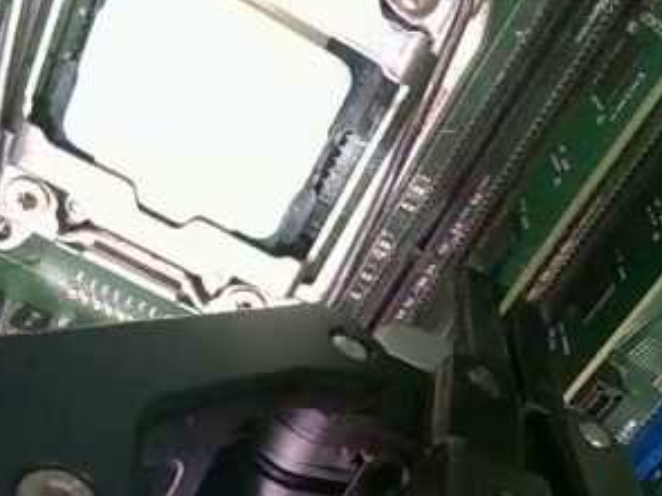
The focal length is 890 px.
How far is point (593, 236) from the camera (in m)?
0.17
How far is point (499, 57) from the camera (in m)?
0.16
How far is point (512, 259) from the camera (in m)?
0.17
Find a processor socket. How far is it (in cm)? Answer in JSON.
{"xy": [241, 48], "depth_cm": 15.1}
